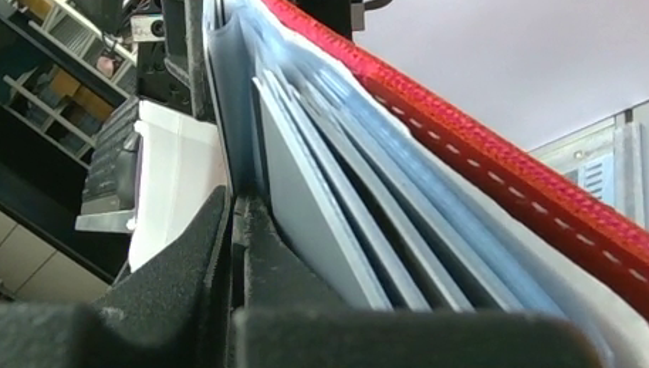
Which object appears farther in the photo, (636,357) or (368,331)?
(636,357)

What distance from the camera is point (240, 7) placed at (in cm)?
10.0

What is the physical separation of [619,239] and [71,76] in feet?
14.997

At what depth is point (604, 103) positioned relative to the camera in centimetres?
66.8

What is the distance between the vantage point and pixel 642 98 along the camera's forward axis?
65.0cm

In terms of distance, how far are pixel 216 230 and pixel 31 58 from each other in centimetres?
471.7

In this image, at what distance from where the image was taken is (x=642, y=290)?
0.071 metres

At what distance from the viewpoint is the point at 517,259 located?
73 mm

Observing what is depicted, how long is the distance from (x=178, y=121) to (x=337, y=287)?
266 mm

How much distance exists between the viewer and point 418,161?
0.075 m

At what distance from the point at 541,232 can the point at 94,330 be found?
0.177 feet

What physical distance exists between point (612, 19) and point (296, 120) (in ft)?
1.943

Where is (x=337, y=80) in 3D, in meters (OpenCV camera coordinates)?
(0.002, -0.014, 0.082)

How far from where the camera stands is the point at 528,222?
7.4 cm

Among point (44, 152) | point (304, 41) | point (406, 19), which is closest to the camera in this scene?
point (304, 41)

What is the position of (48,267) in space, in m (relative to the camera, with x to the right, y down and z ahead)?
(-1.813, 0.551, 3.913)

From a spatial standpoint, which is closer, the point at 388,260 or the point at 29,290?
the point at 388,260

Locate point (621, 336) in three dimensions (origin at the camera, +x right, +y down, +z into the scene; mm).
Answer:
(29, 15, 66)

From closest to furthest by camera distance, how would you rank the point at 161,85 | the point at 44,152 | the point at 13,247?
1. the point at 161,85
2. the point at 13,247
3. the point at 44,152

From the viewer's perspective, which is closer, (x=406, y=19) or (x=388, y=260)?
(x=388, y=260)

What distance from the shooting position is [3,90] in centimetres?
420.4

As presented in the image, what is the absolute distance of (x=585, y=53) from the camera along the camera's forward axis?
630 mm
